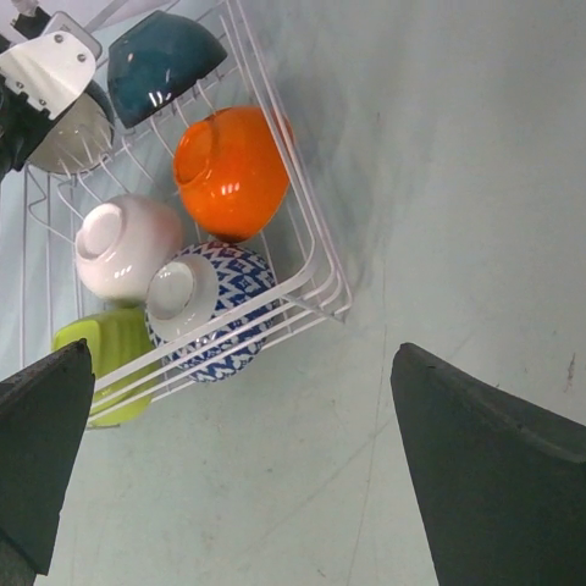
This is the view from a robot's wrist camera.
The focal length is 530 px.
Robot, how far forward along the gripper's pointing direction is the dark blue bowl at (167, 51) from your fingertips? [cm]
approximately 37.1 centimeters
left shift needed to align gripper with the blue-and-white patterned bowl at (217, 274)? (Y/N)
Y
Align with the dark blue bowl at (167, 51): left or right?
left
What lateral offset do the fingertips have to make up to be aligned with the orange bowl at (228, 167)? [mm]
left: 11 millimeters
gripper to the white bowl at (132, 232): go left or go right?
left
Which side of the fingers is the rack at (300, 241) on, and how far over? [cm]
right: 4.8 centimeters
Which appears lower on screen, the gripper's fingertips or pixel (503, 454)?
pixel (503, 454)
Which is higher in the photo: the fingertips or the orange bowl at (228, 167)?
the orange bowl at (228, 167)
